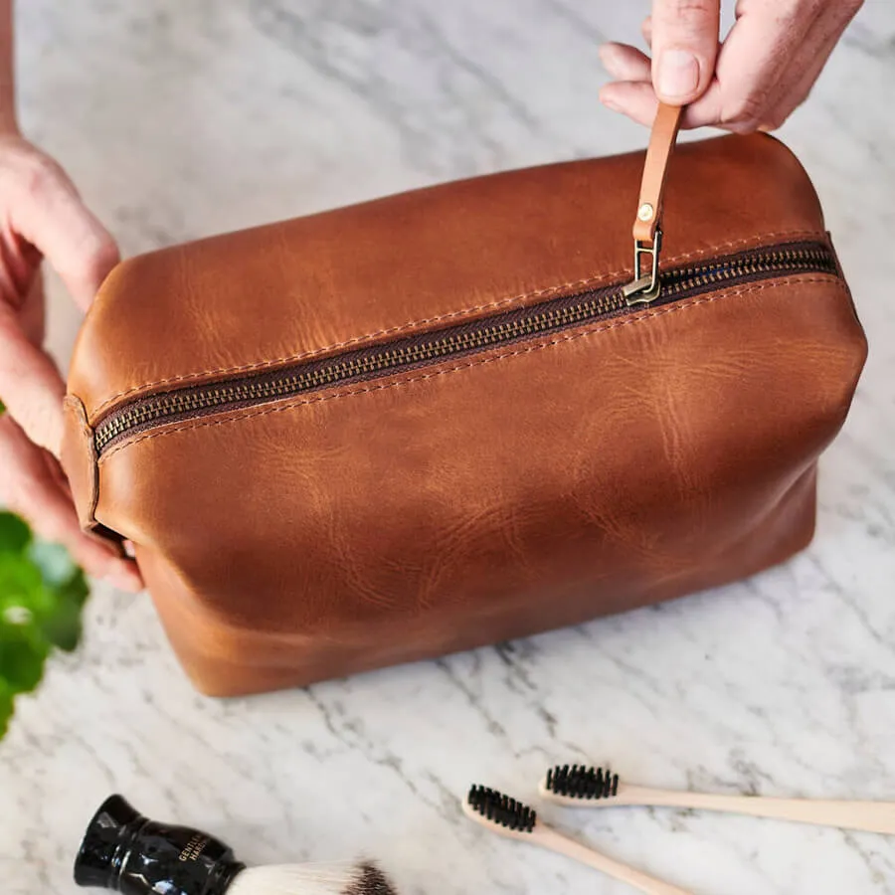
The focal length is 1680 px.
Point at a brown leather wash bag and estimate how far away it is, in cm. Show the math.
Location: (463, 412)
Edges: (76, 501), (851, 316)
Size in pixels = sqrt((851 - 76)^2 + (501 - 316)^2) = 797 px
Physical size ≈ 25.0 cm
Distance = focal length * physical size / size in pixels = 1680 * 25.0 / 797 = 52.7 cm
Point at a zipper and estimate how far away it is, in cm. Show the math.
Location: (451, 341)
Edges: (93, 436), (829, 252)
Size in pixels = sqrt((829 - 93)^2 + (436 - 252)^2) = 759 px
Physical size ≈ 23.5 cm
Distance = focal length * physical size / size in pixels = 1680 * 23.5 / 759 = 52.0 cm
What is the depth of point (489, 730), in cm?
62.4
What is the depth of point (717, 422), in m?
0.526
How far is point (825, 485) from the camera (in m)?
0.650
